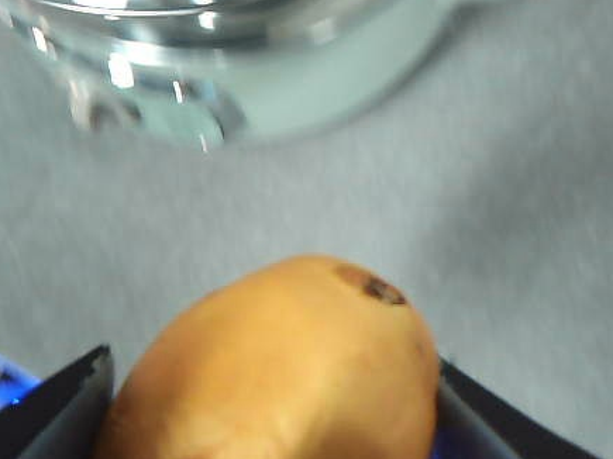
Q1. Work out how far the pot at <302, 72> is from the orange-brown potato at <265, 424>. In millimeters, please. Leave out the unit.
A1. 193

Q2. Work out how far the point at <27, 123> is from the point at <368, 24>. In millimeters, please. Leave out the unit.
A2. 232

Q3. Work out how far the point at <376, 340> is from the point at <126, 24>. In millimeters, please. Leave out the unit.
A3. 178

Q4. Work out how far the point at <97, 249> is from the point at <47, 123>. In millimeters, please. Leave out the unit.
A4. 83

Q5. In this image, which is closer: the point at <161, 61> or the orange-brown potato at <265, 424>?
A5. orange-brown potato at <265, 424>

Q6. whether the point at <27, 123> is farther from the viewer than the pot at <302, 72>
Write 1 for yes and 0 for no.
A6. 1

